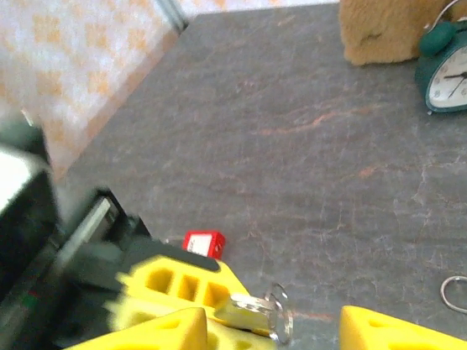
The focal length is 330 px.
**Question:** If the red padlock @ (x=207, y=243) stays put and the alarm clock @ (x=465, y=70) is nudged so they separate, which way is the alarm clock @ (x=465, y=70) nudged, left or right, as the camera sees it?
**Answer:** right

**Question:** If the red padlock @ (x=207, y=243) and the alarm clock @ (x=465, y=70) swapped places, which way would the alarm clock @ (x=465, y=70) have to move across the image, right or left?
**Answer:** left

**Question:** Pushing the plush toy @ (x=383, y=31) from its right side in the image, would it travel toward the middle or the edge of the photo?
**Answer:** the middle

